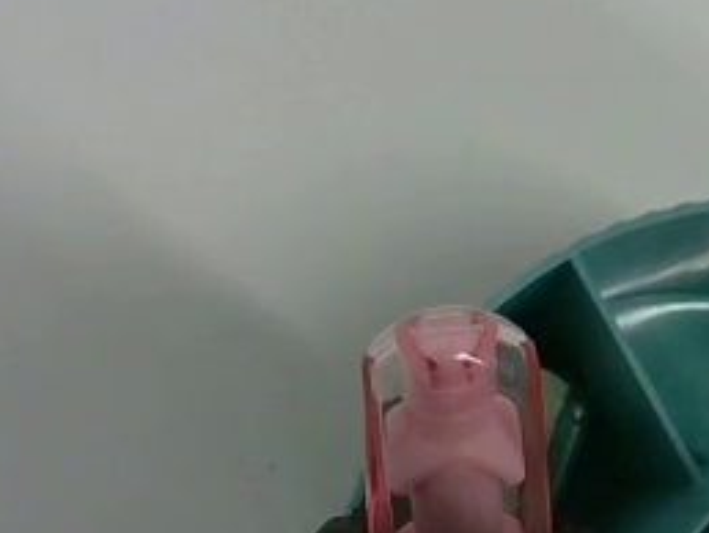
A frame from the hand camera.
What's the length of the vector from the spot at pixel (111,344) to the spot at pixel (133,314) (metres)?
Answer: 0.009 m
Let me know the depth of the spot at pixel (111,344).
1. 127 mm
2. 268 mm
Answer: 2
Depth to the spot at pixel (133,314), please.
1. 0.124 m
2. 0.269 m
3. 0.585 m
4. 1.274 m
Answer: 2
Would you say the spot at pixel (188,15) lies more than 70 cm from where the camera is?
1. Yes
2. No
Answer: 2
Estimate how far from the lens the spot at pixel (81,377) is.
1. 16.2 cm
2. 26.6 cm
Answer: 2
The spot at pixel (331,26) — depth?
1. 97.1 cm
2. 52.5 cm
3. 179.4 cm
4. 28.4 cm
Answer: 4
